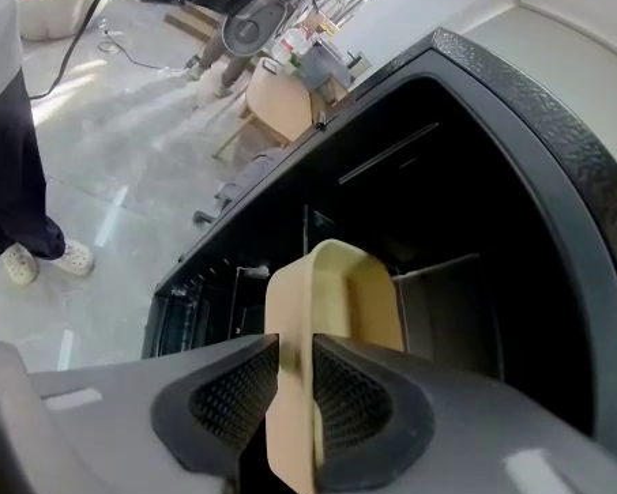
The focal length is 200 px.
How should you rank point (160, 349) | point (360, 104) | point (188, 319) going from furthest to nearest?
point (188, 319) > point (160, 349) > point (360, 104)

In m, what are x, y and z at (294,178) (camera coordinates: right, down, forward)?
(-0.011, -0.056, 0.163)

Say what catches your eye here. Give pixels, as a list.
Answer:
- container (334,294)

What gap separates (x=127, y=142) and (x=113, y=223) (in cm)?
48.5

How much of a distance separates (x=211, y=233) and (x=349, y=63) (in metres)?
2.24

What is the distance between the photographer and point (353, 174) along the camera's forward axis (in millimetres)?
157

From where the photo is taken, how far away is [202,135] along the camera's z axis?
1125mm

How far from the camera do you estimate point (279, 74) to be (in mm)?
1241

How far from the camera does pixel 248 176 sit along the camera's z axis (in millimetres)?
709

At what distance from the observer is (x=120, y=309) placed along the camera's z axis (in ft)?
2.04

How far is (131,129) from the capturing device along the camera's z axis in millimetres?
818

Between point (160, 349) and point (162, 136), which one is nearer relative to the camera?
point (160, 349)

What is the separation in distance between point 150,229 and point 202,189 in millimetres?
357

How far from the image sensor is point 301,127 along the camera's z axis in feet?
3.85

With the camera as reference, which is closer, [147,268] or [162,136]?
[147,268]

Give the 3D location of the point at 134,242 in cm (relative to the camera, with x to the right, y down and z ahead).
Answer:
(-75.1, -1.0, 72.6)

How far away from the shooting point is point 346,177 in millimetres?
160

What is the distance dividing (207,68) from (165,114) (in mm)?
686
